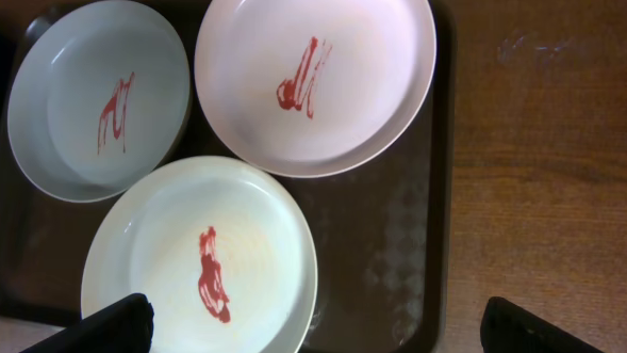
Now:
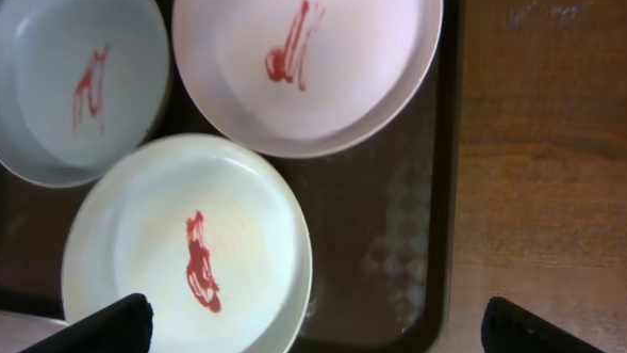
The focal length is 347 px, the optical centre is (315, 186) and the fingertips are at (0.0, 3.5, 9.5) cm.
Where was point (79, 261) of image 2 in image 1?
[98, 273]
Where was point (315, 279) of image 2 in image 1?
[320, 292]
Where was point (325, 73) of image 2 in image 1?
[331, 102]
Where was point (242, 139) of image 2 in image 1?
[254, 160]
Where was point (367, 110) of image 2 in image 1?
[369, 135]
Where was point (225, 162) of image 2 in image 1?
[237, 182]
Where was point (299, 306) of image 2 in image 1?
[304, 317]
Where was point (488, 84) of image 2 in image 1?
[478, 114]
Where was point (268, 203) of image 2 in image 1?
[277, 220]
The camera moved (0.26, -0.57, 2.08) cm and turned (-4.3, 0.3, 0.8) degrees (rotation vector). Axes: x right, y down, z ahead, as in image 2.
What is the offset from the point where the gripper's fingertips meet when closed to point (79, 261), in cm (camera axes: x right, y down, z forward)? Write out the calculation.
In image 1: (98, 273)
Lens distortion: small
With the camera's turn undone = (98, 273) rotated by (4.3, -0.3, -0.8) degrees = (100, 249)
Parallax in x = 100 - 79 = 21 px
Pixels from centre = 100 - 315 = -215 px
Depth = (focal length * move right - pixels from centre * move ahead) / parallax = (347 * 0.26 - (-215) * 2.08) / 21 = (90.22 - (-447.2)) / 21 = 537.42 / 21 = 25.6 cm
Right of the camera: about -17.6 cm
Down from the camera: about 5.6 cm
Offset = (right, down, depth) - fingertips = (-17.6, 5.6, 25.6) - (0.0, 3.5, 9.5) = (-17.6, 2.1, 16.1) cm
Would the fingertips close on that exact spot? no
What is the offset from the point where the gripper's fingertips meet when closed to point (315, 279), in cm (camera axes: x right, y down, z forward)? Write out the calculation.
In image 1: (320, 292)
Lens distortion: small
With the camera's turn undone = (320, 292) rotated by (4.3, -0.3, -0.8) degrees = (319, 264)
Parallax in y = 264 - 279 = -15 px
Pixels from centre = 264 - 186 = 78 px
Depth = (focal length * move down - pixels from centre * move ahead) / parallax = (347 * (-0.57) - 78 * 2.08) / (-15) = (-197.79 - 162.24) / (-15) = -360.03 / (-15) = 24.0 cm
Right of the camera = (x - centre x) * depth / focal length = (315 - 315) * 24.0 / 347 = 0.0 cm
Down from the camera = (y - centre y) * depth / focal length = (279 - 186) * 24.0 / 347 = 6.4 cm
Offset = (right, down, depth) - fingertips = (0.0, 6.4, 24.0) - (0.0, 3.5, 9.5) = (0.0, 2.9, 14.5) cm
Would the fingertips close on that exact spot? no
